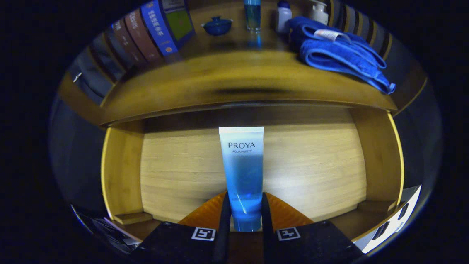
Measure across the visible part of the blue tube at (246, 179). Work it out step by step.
True span ≈ 3.1 cm
Opposite edges: (226, 179), (262, 179)
Span in pixels = 262 - 226 = 36 px
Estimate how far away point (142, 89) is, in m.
0.165
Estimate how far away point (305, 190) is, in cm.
21.1
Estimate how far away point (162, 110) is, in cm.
14.0
